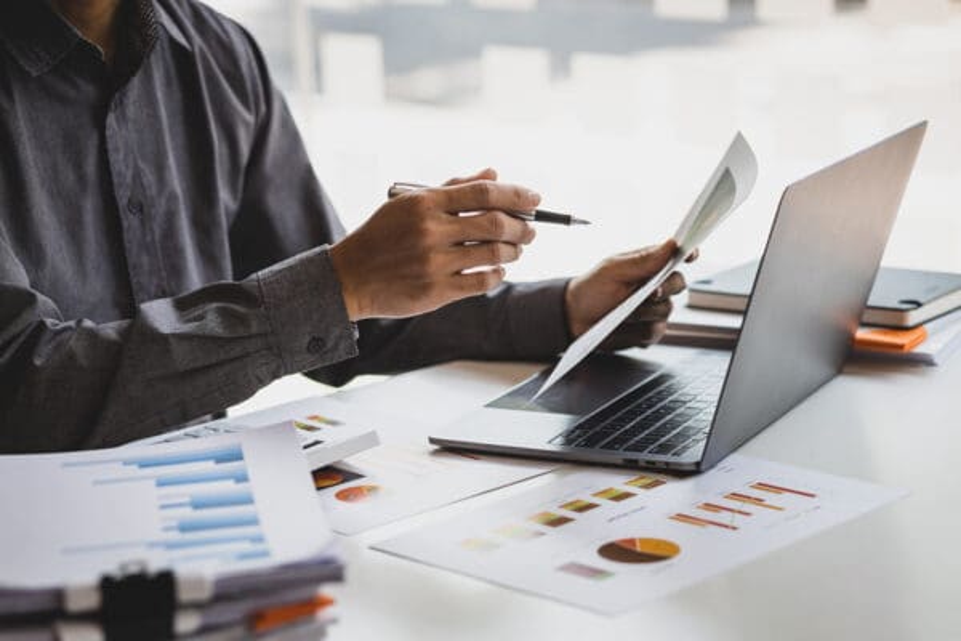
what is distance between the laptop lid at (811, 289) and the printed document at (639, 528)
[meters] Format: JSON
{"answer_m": 0.28}
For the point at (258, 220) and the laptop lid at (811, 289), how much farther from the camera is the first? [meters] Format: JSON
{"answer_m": 0.34}
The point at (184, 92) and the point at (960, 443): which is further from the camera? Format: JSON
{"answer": "point at (184, 92)"}
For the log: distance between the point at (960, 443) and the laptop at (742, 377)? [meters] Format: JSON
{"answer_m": 0.19}
